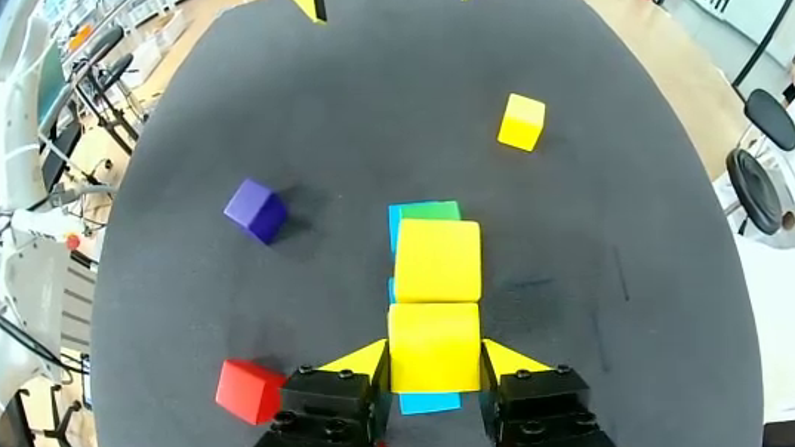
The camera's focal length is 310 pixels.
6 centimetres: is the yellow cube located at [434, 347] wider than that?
no
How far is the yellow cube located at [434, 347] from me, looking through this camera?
90 millimetres
